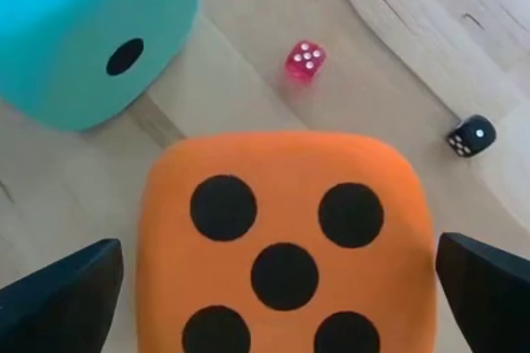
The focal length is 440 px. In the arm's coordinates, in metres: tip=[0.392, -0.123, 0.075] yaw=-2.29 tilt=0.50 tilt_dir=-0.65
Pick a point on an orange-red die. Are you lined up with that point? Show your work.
Orange-red die: pixel (283, 277)
Spot straight below the gripper: (290, 261)
Gap right in the picture ≈ -0.002 m
Gap up in the picture ≈ -0.003 m
Picture right, in the arm's axes = (cos(yaw), sin(yaw)) = (cos(-2.29), sin(-2.29)) = (-0.659, -0.752)
Picture up, in the arm's axes = (-sin(yaw), cos(yaw)) = (0.752, -0.659)
Move = gap right × picture right + gap up × picture up = -0.002 × (-0.659, -0.752) + (-0.003) × (0.752, -0.659) = (-0.001, 0.003) m
Target = tip + move = (0.392, -0.123) + (-0.001, 0.003) = (0.391, -0.120) m
Length of the move = √((-0.001)² + 0.003²) = 0.003 m
Lined up (within 0.02 m)? 0.003 < 0.02, so yes
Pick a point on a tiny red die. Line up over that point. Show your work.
Tiny red die: pixel (305, 61)
Spot straight below the gripper: (290, 261)
Gap right in the picture ≈ 0.010 m
Gap up in the picture ≈ 0.082 m
Picture right, in the arm's axes = (cos(yaw), sin(yaw)) = (cos(-2.29), sin(-2.29)) = (-0.659, -0.752)
Picture up, in the arm's axes = (-sin(yaw), cos(yaw)) = (0.752, -0.659)
Move = gap right × picture right + gap up × picture up = 0.010 × (-0.659, -0.752) + 0.082 × (0.752, -0.659) = (0.055, -0.062) m
Target = tip + move = (0.392, -0.123) + (0.055, -0.062) = (0.447, -0.185) m
Length of the move = √(0.055² + (-0.062)²) = 0.083 m
Lined up before moving (within 0.02 m)? 0.083 ≥ 0.02, so no
